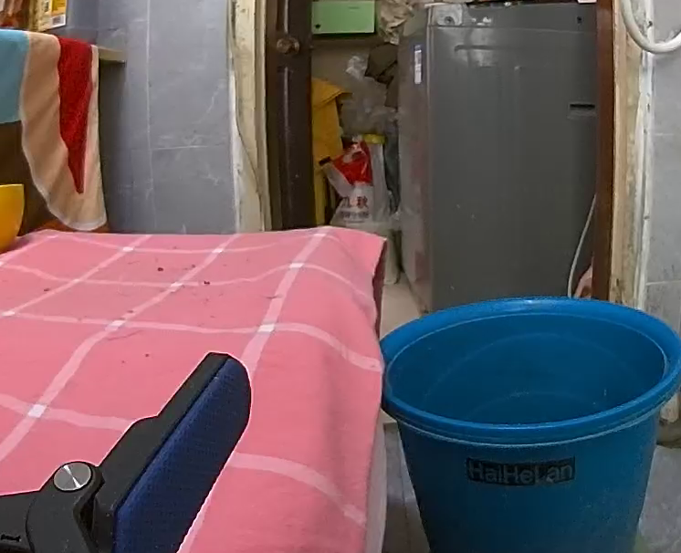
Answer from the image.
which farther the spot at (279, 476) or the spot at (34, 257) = the spot at (34, 257)
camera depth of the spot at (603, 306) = 516 mm
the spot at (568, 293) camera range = 1385 mm
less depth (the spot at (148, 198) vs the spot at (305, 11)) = the spot at (148, 198)
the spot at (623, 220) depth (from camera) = 971 mm
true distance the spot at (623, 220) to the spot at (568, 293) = 444 mm
